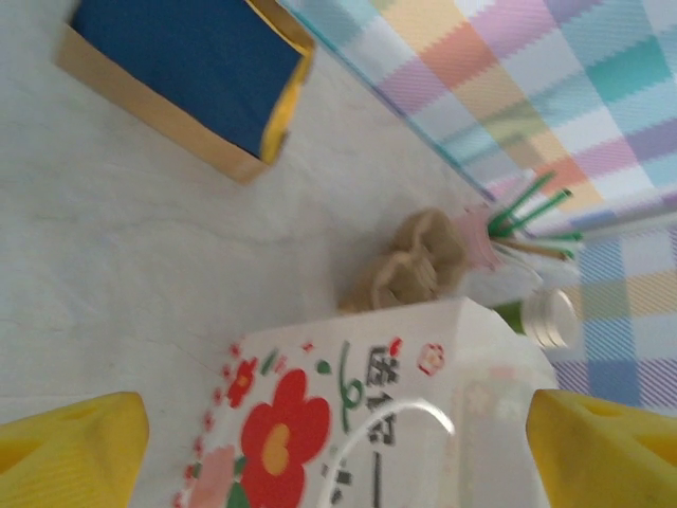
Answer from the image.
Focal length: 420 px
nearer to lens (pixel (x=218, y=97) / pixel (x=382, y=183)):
pixel (x=218, y=97)
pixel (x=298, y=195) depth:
52.3 cm
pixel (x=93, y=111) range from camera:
37.7 cm
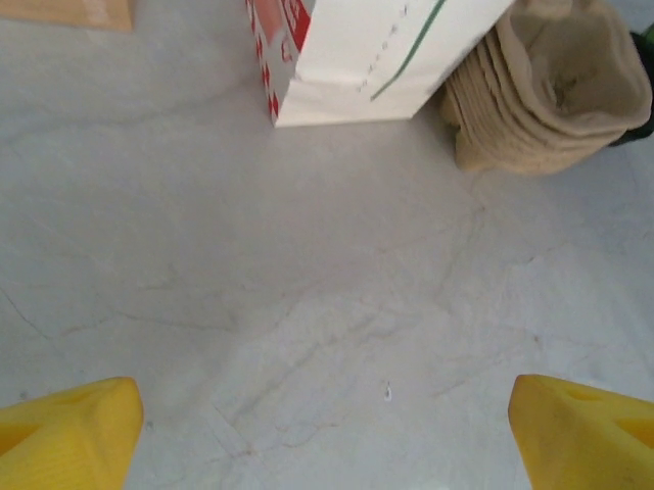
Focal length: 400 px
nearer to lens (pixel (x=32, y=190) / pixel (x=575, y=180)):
pixel (x=32, y=190)
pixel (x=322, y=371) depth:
24.0 cm
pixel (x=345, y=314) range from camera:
25.4 cm
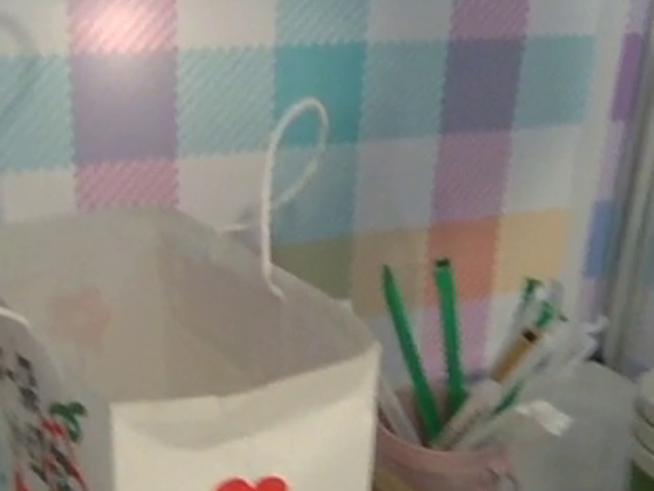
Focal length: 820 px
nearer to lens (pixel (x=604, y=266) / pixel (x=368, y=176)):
pixel (x=368, y=176)
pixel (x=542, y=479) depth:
72.0 cm
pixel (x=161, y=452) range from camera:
28.1 cm
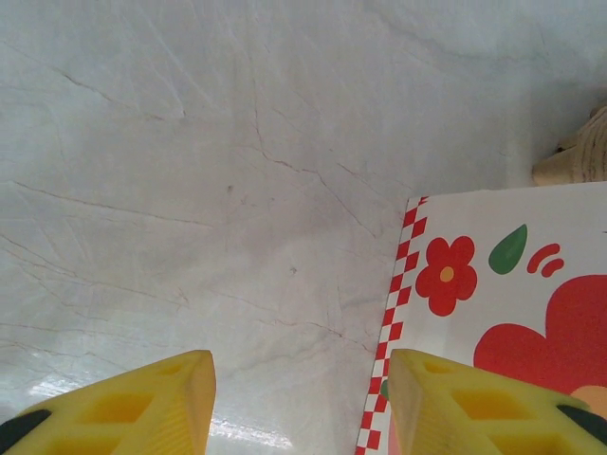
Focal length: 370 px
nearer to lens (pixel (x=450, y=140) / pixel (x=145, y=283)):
pixel (x=145, y=283)
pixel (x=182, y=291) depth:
19.3 cm
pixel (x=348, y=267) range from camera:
23.9 cm
